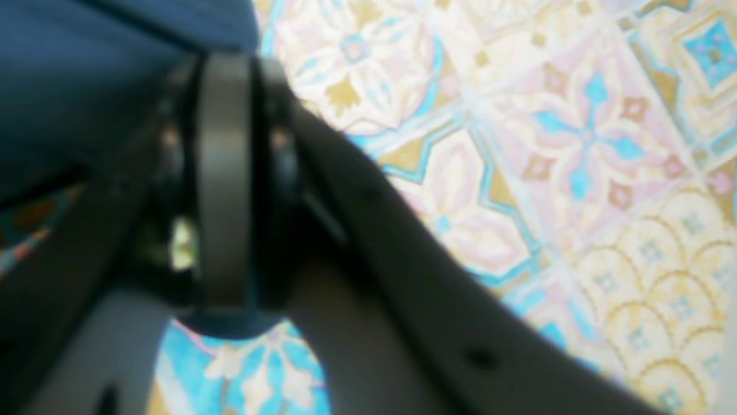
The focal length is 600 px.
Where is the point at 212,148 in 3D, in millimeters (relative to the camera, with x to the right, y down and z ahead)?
(-25, -9, 94)

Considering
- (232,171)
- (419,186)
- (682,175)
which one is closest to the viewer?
(232,171)

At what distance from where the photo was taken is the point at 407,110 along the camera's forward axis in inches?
11.31

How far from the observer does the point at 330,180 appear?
8.4cm

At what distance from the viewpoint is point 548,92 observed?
0.315 m

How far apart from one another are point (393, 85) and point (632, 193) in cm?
13.0

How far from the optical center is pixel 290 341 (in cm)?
25.9

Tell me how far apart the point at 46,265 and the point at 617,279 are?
0.296 m

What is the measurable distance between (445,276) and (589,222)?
0.862ft

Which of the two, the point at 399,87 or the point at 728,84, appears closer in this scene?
the point at 399,87

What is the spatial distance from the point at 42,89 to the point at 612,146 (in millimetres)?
273

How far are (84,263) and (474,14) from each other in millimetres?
272

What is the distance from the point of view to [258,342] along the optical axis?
0.834 ft

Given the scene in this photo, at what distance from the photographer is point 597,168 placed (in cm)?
32.1

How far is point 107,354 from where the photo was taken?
0.223 feet

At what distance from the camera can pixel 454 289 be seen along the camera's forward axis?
69 millimetres

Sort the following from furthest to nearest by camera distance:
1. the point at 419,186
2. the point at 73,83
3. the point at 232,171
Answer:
1. the point at 419,186
2. the point at 73,83
3. the point at 232,171

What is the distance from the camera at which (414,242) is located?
0.076m

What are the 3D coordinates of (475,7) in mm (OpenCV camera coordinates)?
(51, -99, 304)

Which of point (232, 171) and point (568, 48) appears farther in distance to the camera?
point (568, 48)

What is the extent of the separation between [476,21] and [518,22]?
0.075 ft

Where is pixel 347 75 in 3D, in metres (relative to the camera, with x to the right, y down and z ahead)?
(-0.010, -0.062, 0.278)

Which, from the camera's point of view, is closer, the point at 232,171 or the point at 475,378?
the point at 475,378
